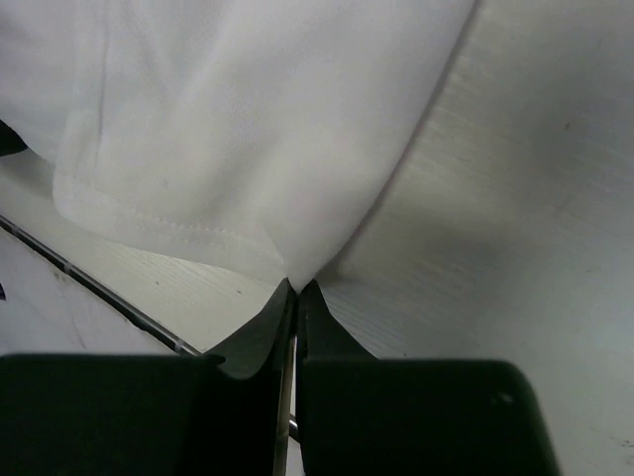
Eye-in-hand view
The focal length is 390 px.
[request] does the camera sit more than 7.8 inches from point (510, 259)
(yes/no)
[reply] no
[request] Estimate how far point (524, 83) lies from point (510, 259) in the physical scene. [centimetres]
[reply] 4.7 centimetres
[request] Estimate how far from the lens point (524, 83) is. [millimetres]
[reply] 88 millimetres
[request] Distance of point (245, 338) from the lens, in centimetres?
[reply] 8.6 centimetres
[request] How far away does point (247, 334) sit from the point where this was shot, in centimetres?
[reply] 8.8 centimetres
